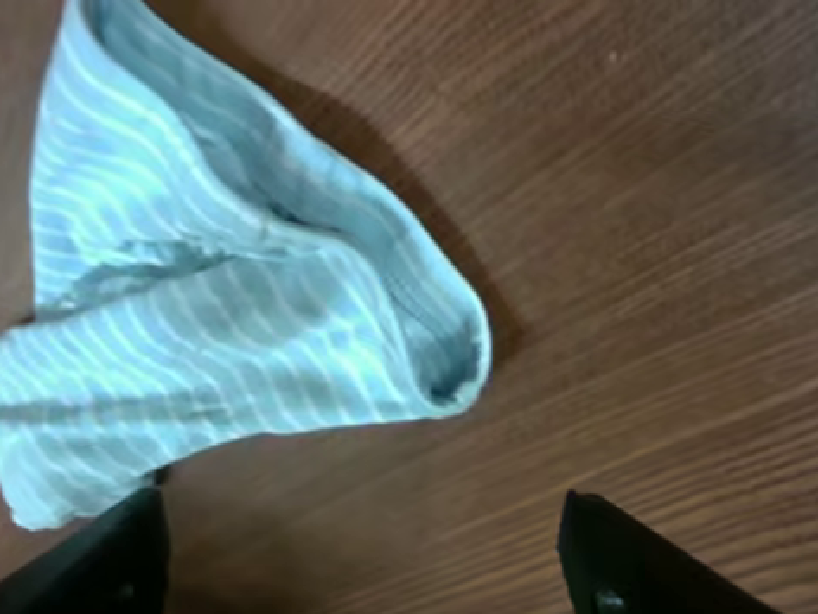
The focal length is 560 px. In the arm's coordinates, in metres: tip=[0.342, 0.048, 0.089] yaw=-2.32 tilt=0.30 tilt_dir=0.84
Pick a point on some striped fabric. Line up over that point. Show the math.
Striped fabric: at (262, 308)
Going straight down, the gripper lands at: (465, 302)
Error right in the picture ≈ -0.064 m
Error up in the picture ≈ -0.006 m
Picture right, in the arm's axes = (cos(yaw), sin(yaw)) = (cos(-2.32), sin(-2.32)) = (-0.681, -0.732)
Picture up, in the arm's axes = (-sin(yaw), cos(yaw)) = (0.732, -0.681)
Move = error right · picture right + error up · picture up = -0.064 · (-0.681, -0.732) + (-0.006) · (0.732, -0.681) = (0.039, 0.051) m
Target = tip + move = (0.342, 0.048) + (0.039, 0.051) = (0.381, 0.099) m
Distance to move = √(0.039² + 0.051²) = 0.064 m
Lined up before moving (within 0.02 m)? 0.064 ≥ 0.02, so no
